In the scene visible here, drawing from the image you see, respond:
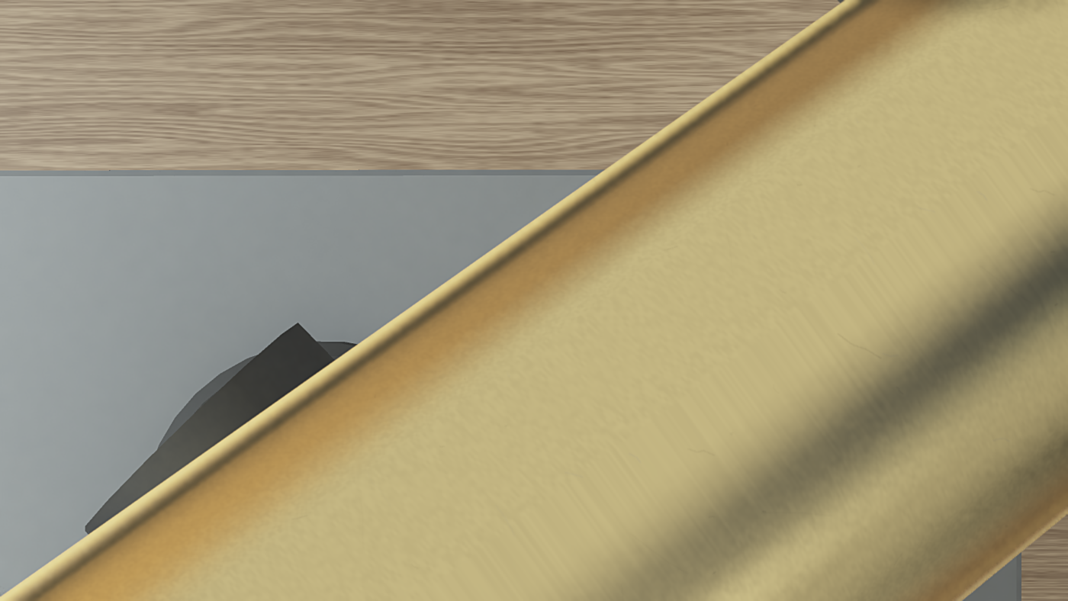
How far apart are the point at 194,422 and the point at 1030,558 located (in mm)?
1028

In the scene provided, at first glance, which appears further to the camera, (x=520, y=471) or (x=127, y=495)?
(x=127, y=495)

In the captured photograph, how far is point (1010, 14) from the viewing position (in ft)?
1.114

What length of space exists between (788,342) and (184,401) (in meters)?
0.655

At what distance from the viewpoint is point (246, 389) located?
2.675 ft

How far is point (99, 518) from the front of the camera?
826 mm

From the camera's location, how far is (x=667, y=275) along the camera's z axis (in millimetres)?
320

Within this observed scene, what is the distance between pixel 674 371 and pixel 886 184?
0.114ft

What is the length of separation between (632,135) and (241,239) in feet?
2.673

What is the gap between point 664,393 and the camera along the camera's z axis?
312mm

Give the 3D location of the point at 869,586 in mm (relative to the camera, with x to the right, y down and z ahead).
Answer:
(37, 32, 320)

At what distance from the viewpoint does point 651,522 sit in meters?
0.307

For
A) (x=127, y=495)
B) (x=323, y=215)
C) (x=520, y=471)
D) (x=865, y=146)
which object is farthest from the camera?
(x=323, y=215)

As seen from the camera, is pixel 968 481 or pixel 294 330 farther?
pixel 294 330

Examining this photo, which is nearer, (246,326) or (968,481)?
(968,481)

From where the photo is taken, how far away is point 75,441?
0.954 m

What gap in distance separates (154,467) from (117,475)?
0.148m

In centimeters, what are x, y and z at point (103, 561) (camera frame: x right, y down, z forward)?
(-4.6, 2.8, 30.8)

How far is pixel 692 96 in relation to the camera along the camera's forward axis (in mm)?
1750

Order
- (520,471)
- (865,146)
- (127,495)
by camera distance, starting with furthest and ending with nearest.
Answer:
(127,495)
(865,146)
(520,471)

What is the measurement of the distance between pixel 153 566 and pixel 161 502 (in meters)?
0.014

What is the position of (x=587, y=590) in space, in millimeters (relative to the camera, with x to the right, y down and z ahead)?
(6, 30, 304)

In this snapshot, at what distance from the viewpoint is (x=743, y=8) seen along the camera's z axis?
174.9cm
